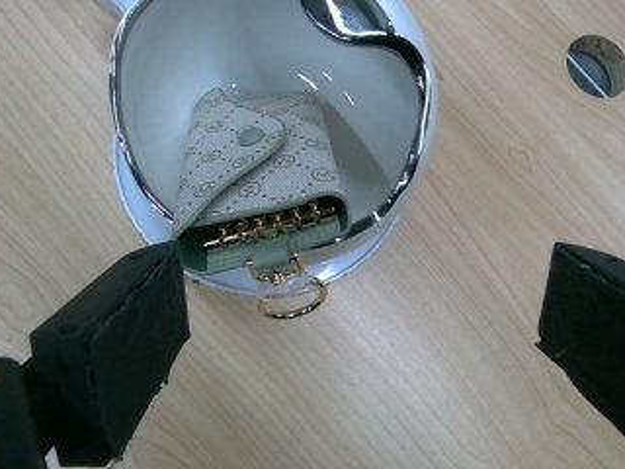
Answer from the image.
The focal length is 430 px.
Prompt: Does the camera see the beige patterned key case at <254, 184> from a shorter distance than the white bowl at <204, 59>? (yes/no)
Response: yes

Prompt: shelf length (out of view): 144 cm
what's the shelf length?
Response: The shelf is 144 cm long.

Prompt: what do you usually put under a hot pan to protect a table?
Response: a trivet

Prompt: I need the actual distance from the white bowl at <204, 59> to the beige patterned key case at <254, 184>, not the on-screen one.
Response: 8.7 cm

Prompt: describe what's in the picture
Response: A patterned key case with gold-coloured hooks and a ring sits in a shiny-rimmed white container on a light wood surface, with dark gripper fingers at the edges.

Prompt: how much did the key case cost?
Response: Can't tell the price from a photo.

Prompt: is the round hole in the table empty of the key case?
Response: Yes, the key case isn't in that hole.

